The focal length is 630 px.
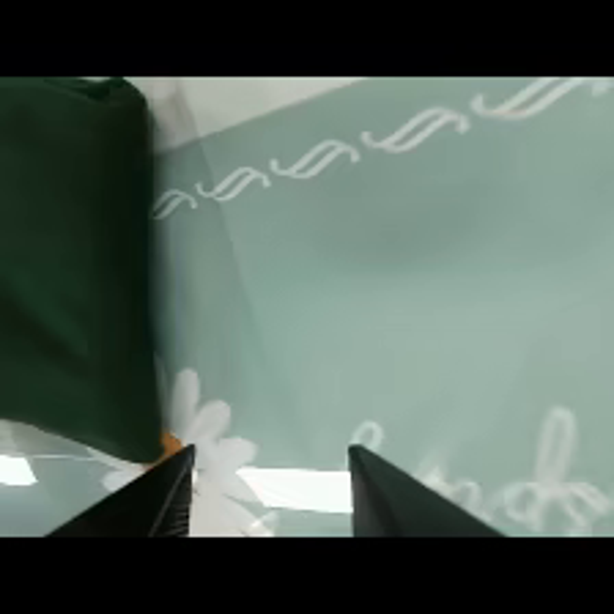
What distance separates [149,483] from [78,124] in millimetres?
151

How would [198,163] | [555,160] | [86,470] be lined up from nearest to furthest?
[555,160] < [198,163] < [86,470]

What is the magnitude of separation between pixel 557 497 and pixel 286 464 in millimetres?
111

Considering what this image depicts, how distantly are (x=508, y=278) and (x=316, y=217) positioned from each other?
0.224 feet

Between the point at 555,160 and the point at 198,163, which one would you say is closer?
the point at 555,160

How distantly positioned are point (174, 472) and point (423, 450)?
4.20 inches

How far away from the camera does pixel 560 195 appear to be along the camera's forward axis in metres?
0.178

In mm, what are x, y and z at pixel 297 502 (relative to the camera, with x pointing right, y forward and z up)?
(14, 284, -73)

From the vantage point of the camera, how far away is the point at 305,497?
28.0 centimetres

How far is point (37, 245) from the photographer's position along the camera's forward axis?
274mm

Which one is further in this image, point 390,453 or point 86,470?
point 86,470

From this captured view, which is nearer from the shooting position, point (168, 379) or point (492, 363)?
point (492, 363)

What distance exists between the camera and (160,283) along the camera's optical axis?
0.913 ft

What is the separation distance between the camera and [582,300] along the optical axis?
186mm

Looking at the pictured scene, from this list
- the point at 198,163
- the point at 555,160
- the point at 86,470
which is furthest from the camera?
the point at 86,470

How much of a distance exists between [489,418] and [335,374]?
5.9cm

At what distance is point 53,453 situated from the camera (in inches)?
15.30

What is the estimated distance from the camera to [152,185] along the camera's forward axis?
25.9cm

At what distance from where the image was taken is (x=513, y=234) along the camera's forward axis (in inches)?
7.47

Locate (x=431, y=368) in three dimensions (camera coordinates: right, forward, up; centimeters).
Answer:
(5.8, 22.0, -1.0)

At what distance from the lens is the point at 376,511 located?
0.541ft

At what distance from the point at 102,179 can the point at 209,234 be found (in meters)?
0.047

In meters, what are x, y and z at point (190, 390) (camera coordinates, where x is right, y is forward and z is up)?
(-0.036, 0.294, -0.023)
